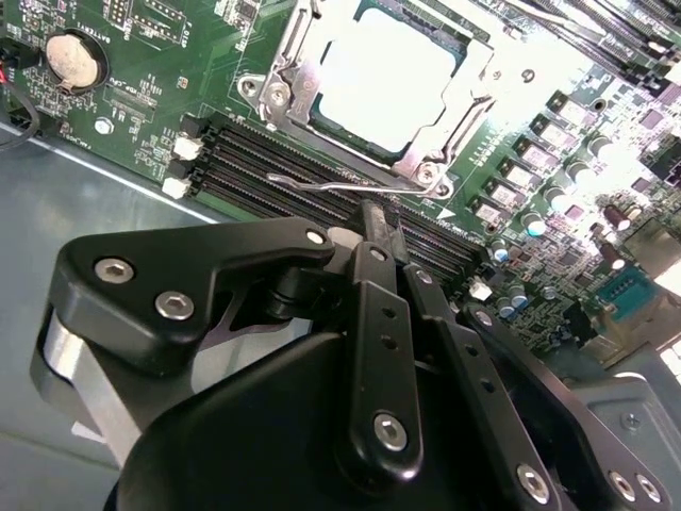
How far is the cpu cover at pixel 293,86 from where the picture was taken? Answer: 16.3 cm
How far back from the lens is the coin battery? Answer: 16.4 cm
From pixel 229,15, how far is pixel 640,393? Answer: 22.8 cm
Can you tell if pixel 562,364 is closer to the camera than pixel 32,319? Answer yes or no. Answer: no
